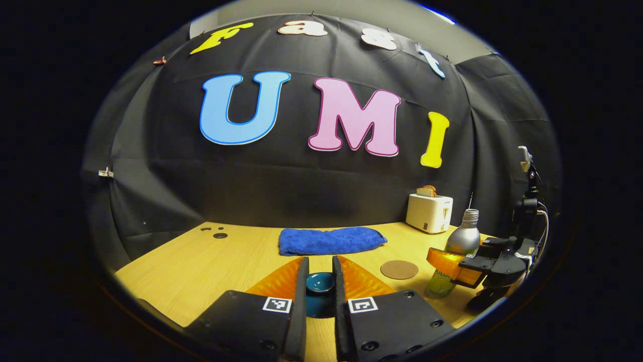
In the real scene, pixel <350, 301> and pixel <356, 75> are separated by 73.5 cm, point to point.
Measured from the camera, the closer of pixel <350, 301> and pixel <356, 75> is pixel <350, 301>.
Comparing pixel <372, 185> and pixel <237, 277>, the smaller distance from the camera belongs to pixel <237, 277>.
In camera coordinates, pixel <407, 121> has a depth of 58.0 cm.
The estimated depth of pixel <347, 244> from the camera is 43.9 cm.
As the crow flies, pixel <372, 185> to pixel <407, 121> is 36.4 cm.
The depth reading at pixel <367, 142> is 55.9 cm.
